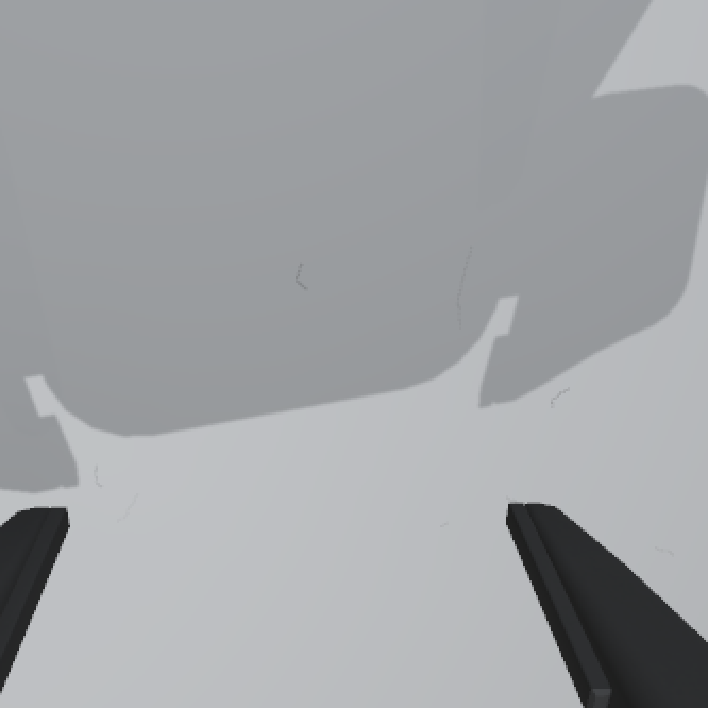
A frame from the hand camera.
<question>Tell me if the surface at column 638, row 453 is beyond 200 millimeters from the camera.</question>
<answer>no</answer>
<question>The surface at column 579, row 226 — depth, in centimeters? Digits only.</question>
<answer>13.3</answer>
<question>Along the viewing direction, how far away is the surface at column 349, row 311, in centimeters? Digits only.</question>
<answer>12.3</answer>
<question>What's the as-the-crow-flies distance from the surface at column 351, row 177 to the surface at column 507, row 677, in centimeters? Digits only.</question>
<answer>11.3</answer>
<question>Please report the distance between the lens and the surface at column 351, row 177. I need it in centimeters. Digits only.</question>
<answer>11.7</answer>
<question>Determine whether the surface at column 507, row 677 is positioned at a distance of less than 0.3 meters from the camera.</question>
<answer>yes</answer>
